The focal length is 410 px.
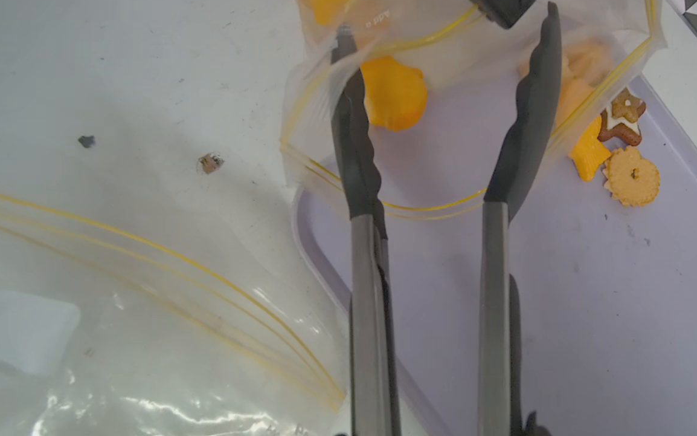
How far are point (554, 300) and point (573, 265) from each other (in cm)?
2.8

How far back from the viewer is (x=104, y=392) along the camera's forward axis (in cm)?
18.8

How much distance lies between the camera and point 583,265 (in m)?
0.253

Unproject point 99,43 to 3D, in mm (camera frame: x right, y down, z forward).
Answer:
(-125, -83, 223)

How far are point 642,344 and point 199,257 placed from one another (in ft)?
0.904

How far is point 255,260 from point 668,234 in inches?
11.47

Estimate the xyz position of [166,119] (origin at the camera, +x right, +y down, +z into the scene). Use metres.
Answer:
(-0.091, -0.047, 0.220)

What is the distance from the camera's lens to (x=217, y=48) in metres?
0.235

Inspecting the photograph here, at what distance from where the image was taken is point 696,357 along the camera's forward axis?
10.06 inches

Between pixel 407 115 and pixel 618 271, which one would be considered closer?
pixel 407 115

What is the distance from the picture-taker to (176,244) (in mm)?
207

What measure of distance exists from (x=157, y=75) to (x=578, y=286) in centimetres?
27.3

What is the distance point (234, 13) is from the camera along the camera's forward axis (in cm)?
24.3

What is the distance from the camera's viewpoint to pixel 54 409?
183 mm

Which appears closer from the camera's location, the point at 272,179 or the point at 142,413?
the point at 142,413

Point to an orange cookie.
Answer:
(394, 97)

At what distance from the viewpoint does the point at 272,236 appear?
216 mm

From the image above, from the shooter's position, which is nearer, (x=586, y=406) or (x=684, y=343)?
(x=586, y=406)
